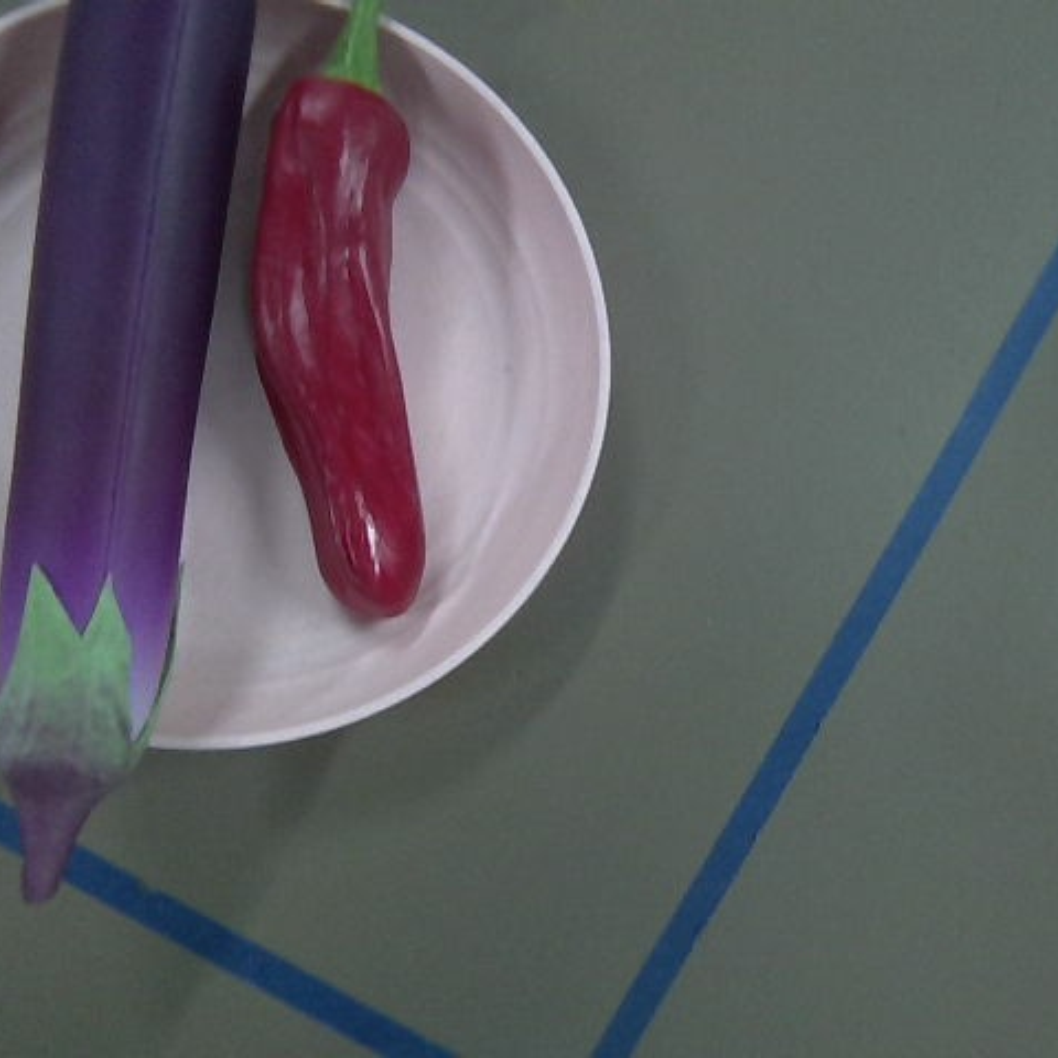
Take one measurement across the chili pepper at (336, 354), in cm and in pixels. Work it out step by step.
Actual size ~ 13.5 cm
Edge pixels: (325, 64), (346, 605)
Size in the image = sqrt((346 - 325)**2 + (605 - 64)**2) = 541 px
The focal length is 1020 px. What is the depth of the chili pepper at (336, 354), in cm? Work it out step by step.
Distance from the camera = focal length * actual size / size in the image = 1020 * 13.5 / 541 = 25.5 cm
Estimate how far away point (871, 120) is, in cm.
31.2
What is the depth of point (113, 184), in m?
0.221
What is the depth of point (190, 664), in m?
0.267
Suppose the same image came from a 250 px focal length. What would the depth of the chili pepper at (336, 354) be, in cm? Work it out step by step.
Distance from the camera = focal length * actual size / size in the image = 250 * 13.5 / 541 = 6.2 cm
